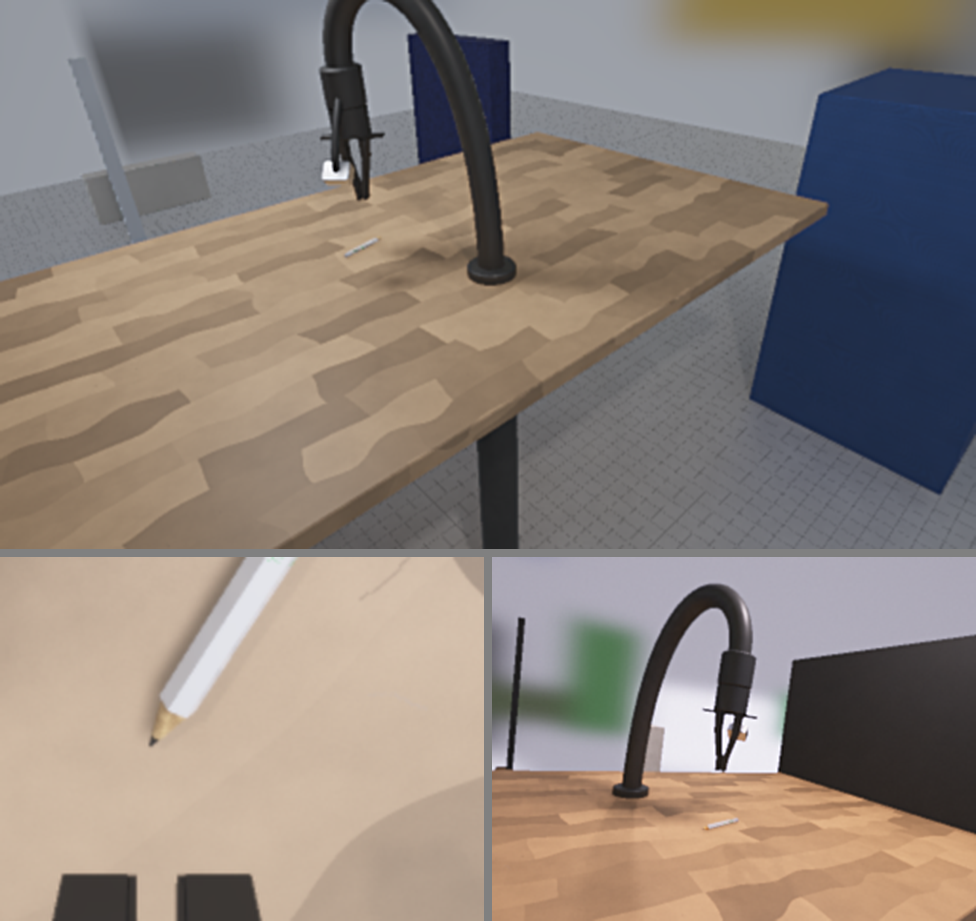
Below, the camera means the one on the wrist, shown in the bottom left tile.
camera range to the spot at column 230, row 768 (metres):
0.24
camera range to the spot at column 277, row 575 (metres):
0.20
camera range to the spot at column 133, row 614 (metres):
0.21
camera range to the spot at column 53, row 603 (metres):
0.21
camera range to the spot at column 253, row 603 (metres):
0.20
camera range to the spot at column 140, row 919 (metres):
0.27
